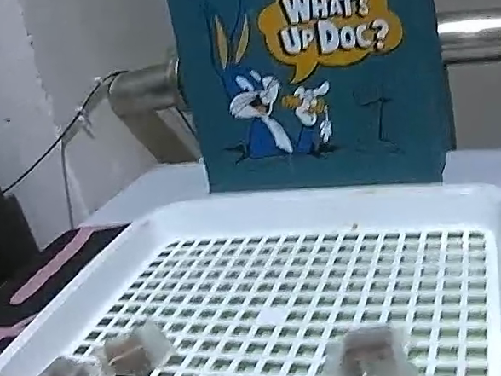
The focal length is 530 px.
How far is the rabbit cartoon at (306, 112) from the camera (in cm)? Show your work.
Real size ≈ 6.8 cm
Edges: (305, 87), (310, 154)
Apparent size = √((310 − 305)² + (154 − 87)²) = 67 px
Distance = focal length × real size ÷ apparent size = 530 × 6.8 ÷ 67 = 53.8 cm
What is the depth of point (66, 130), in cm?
58.4
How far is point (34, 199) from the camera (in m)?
0.637
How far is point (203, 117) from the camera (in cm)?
54.2
